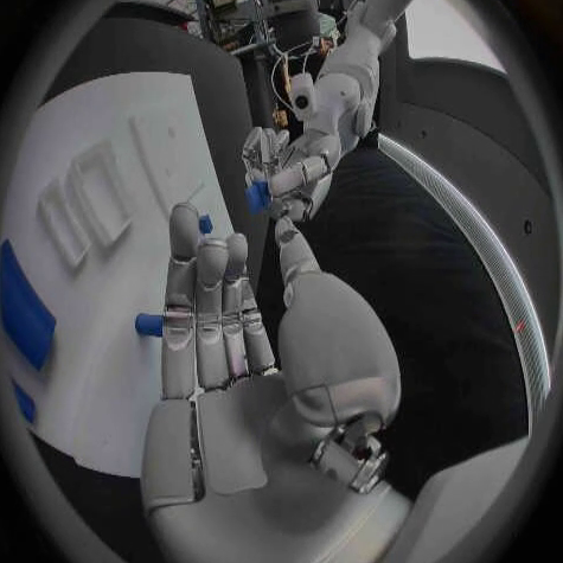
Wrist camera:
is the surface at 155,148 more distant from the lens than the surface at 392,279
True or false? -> false
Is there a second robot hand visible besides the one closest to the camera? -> Yes, another robot hand is visible near the top of the photo.
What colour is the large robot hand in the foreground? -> Grey
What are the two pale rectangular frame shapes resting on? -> They are resting on the white table surface on the left.
